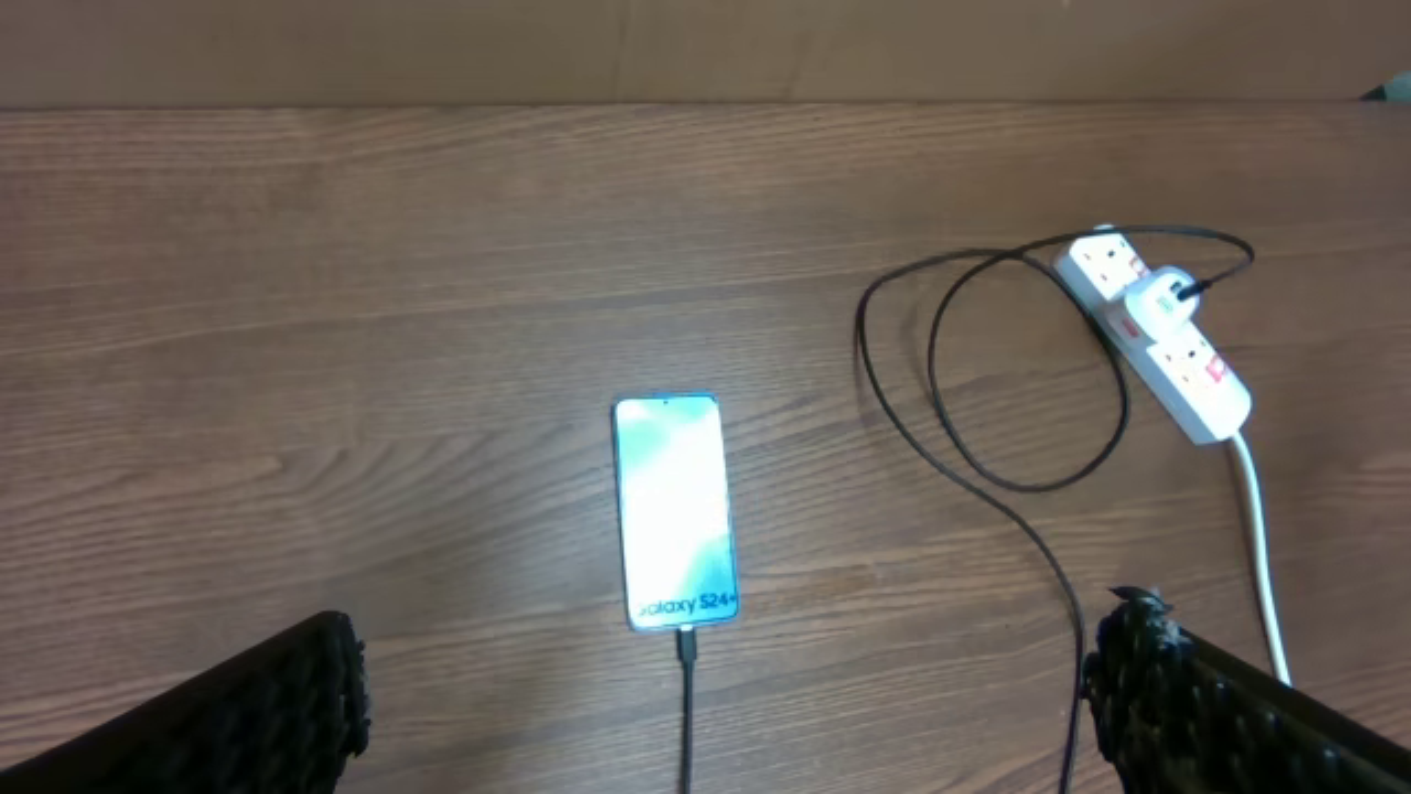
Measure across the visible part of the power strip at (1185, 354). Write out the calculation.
Real size ≈ 20.2 cm
Endpoints: (1091, 236), (1241, 424)
Size in the image = √((1241 - 1091)² + (424 - 236)²) = 241 px
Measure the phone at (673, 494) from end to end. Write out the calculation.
Real size ≈ 15.9 cm
Endpoints: (664, 394), (685, 625)
Size in the image = √((685 - 664)² + (625 - 394)²) = 232 px
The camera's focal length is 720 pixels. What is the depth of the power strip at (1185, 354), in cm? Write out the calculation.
Distance = focal length × real size / size in the image = 720 × 20.2 / 241 = 60.3 cm
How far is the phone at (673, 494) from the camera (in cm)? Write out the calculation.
Distance = focal length × real size / size in the image = 720 × 15.9 / 232 = 49.3 cm
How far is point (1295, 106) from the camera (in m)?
0.75
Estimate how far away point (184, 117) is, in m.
0.50
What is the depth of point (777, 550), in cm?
51.3
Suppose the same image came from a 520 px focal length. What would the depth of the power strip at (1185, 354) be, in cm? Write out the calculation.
Distance = focal length × real size / size in the image = 520 × 20.2 / 241 = 43.6 cm
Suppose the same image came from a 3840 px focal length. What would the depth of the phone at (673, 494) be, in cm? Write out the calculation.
Distance = focal length × real size / size in the image = 3840 × 15.9 / 232 = 263.2 cm
